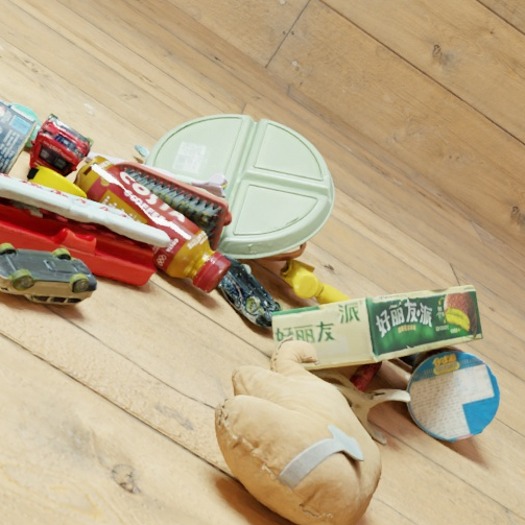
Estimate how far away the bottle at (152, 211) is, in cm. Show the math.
Opposite edges: (76, 170), (222, 278)
Actual size across the view ≈ 18.2 cm
Apparent size = √((222 − 76)² + (278 − 170)²) = 182 px
Focal length ≈ 960 px
Depth = focal length × actual size / apparent size = 960 × 18.2 / 182 = 96.0 cm
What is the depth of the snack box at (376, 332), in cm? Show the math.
Opposite edges: (276, 341), (479, 308)
Actual size across the view ≈ 21.0 cm
Apparent size = √((479 − 276)² + (341 − 308)²) = 206 px
Depth = focal length × actual size / apparent size = 960 × 21.0 / 206 = 97.9 cm
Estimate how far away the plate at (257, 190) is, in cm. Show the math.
Opposite edges: (189, 120), (300, 249)
Actual size across the view ≈ 19.6 cm
Apparent size = √((300 − 189)² + (249 − 120)²) = 170 px
Depth = focal length × actual size / apparent size = 960 × 19.6 / 170 = 110.7 cm
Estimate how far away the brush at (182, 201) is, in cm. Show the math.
Opposite edges: (115, 163), (216, 248)
Actual size across the view ≈ 14.1 cm
Apparent size = √((216 − 115)² + (248 − 163)²) = 132 px
Depth = focal length × actual size / apparent size = 960 × 14.1 / 132 = 102.5 cm
